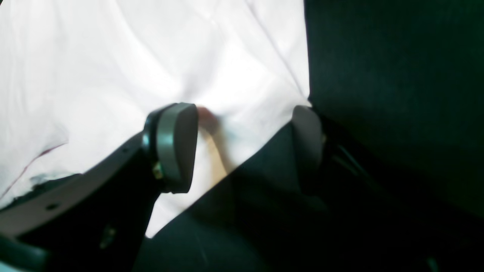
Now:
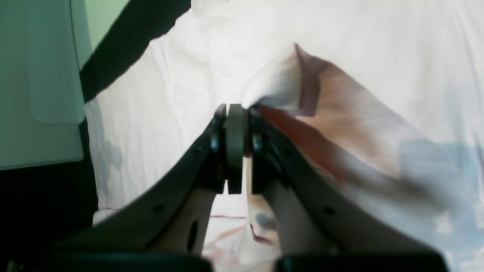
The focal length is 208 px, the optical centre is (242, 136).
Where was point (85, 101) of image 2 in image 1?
out of view
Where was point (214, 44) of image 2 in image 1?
out of view
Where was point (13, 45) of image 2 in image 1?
out of view
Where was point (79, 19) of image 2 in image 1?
out of view
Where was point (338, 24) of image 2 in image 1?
out of view
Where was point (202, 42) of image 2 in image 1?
out of view
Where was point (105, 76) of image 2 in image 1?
out of view
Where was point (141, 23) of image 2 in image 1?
out of view
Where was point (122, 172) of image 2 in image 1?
out of view
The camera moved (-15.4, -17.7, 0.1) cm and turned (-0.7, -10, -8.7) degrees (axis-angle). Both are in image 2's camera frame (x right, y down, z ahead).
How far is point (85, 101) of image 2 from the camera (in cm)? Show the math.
Match in image 1: out of view, so can't triangulate
Estimated depth ≈ 54.4 cm
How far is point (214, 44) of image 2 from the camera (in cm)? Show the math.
Match in image 1: out of view, so can't triangulate
Estimated depth ≈ 26.5 cm
